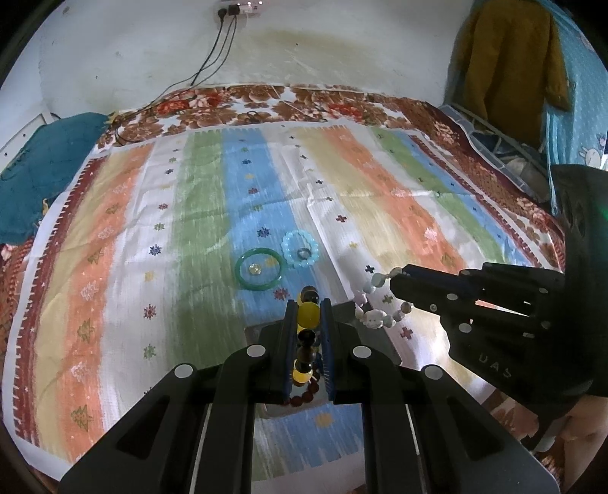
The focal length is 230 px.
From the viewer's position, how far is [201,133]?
0.592 meters

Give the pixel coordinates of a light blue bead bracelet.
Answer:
(301, 250)

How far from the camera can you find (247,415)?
0.161ft

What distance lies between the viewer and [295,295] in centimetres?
31.6

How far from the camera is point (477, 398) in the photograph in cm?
21.5

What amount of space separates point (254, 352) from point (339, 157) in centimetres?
59.1

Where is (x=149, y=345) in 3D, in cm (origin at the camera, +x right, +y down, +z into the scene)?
(-19.9, 11.9, 22.5)

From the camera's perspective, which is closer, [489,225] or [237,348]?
[237,348]

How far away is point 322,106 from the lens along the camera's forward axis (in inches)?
30.90

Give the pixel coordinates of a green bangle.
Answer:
[259,268]

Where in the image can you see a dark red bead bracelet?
[302, 396]

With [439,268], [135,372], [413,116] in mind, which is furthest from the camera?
[413,116]

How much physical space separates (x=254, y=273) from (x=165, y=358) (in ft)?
0.571

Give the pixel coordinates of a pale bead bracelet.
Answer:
(376, 304)

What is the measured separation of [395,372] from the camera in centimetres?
6.5

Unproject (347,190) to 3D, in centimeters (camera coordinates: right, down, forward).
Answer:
(8.3, -13.0, 48.2)

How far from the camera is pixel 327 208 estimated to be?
43.4cm

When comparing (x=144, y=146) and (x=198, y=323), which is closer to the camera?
(x=198, y=323)

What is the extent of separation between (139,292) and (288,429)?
26.9 cm

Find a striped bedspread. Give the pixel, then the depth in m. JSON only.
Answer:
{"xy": [198, 212], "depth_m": 0.393}

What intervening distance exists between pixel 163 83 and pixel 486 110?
153.4 centimetres

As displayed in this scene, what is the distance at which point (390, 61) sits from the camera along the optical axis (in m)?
0.801
